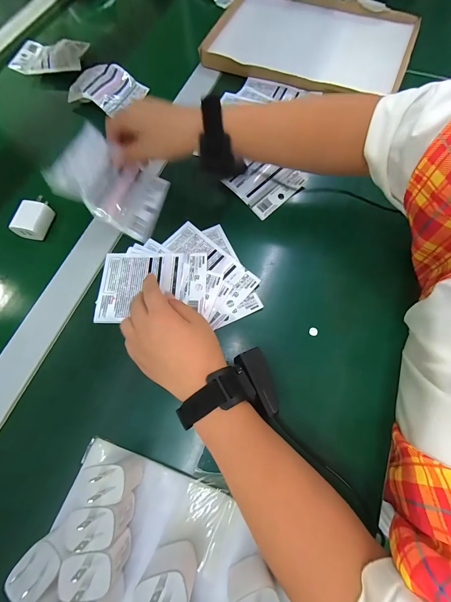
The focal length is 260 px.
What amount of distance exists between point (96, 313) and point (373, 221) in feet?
1.288

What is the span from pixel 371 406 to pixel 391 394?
0.095ft

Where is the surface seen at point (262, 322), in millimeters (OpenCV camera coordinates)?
(49, 28, 340)

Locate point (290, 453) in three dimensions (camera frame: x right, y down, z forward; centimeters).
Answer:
(6.1, 14.4, 24.4)

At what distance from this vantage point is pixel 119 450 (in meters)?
0.276

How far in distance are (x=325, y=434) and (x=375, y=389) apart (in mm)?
85

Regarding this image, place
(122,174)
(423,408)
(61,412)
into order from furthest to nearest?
(61,412), (122,174), (423,408)

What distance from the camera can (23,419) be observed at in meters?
0.518

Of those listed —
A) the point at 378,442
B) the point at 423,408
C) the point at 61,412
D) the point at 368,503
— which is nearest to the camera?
the point at 423,408

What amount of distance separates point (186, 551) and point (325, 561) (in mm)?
130

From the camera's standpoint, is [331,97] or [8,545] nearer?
[331,97]

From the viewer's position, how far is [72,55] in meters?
0.485

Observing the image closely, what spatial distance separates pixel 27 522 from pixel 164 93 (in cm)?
132.3

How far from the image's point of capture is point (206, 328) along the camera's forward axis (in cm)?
27.4

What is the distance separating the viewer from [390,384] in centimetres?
31.8

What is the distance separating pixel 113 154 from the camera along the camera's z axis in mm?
326

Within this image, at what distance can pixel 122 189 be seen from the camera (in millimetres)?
343

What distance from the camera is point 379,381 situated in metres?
0.322

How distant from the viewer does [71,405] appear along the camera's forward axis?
1.940ft

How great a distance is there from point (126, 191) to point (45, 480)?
520mm

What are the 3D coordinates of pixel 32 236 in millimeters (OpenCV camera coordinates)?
(-278, -93, 374)

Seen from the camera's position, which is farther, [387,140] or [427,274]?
[427,274]

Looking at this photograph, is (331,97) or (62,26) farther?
(62,26)
